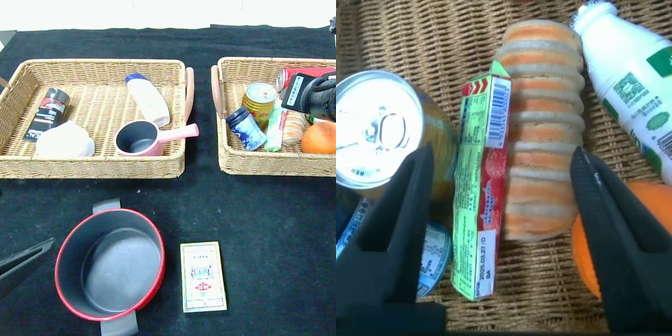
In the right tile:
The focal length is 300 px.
**what is distance of the gold can at [370, 126] to the camera**
14.9 centimeters

**From this photo, how wide is the Hi-Chew stick at [482, 177]?**
3.1 centimeters

**How long is the Hi-Chew stick at [482, 177], as best you can tell?**
12.9 centimeters

**How far back from the lens is the Hi-Chew stick at [482, 177]?**
17.0 centimeters

**Say how far the gold can at [370, 126] is from the Hi-Chew stick at [482, 177].**
6.5 centimeters

